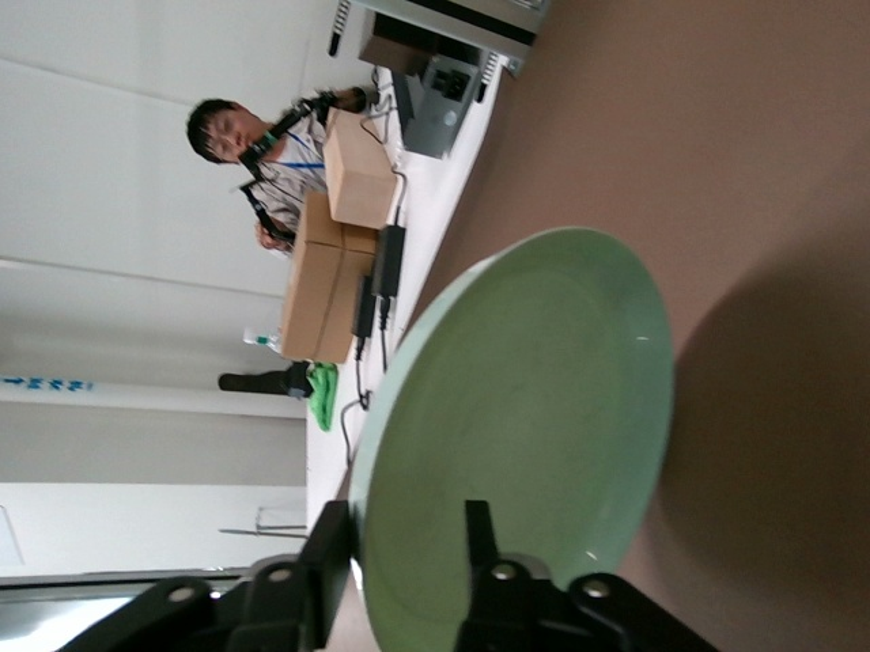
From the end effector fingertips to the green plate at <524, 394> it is 0.073 m.
